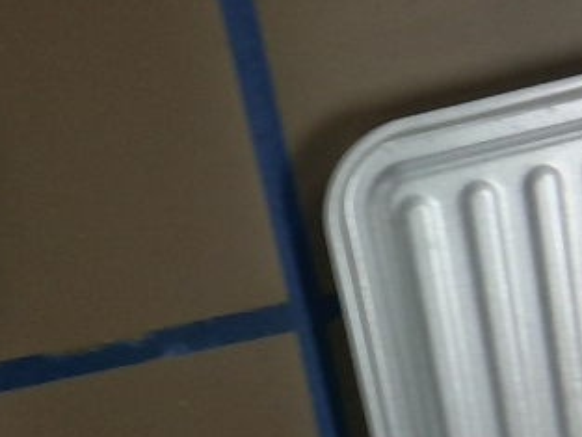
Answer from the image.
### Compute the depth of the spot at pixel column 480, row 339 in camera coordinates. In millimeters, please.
282

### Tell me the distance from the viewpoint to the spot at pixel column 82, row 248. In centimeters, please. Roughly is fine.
26

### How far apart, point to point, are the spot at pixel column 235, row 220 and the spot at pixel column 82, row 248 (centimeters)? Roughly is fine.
5

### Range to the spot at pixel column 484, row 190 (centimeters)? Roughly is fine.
27

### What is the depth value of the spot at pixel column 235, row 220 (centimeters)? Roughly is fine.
26

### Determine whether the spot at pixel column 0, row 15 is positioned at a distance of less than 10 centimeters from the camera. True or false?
false

